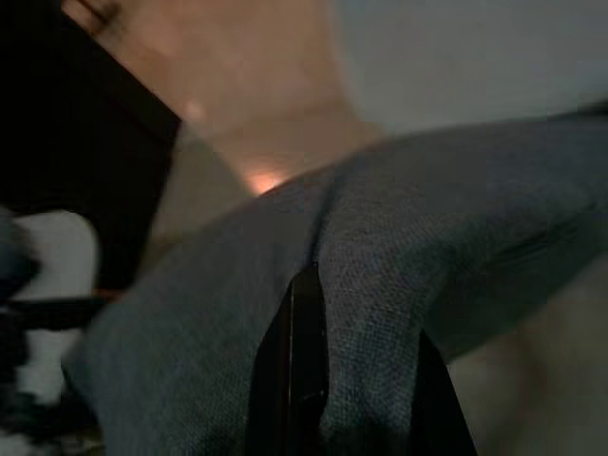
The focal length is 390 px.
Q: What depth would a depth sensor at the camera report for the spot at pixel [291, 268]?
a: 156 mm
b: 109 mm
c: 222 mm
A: b
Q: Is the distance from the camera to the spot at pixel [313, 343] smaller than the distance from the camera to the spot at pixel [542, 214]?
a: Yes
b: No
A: a
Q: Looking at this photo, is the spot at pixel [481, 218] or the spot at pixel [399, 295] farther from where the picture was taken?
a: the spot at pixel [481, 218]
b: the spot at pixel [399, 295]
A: a
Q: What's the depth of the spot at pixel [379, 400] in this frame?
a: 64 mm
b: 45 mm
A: a
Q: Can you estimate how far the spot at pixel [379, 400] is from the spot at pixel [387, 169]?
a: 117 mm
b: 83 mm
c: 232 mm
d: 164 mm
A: b
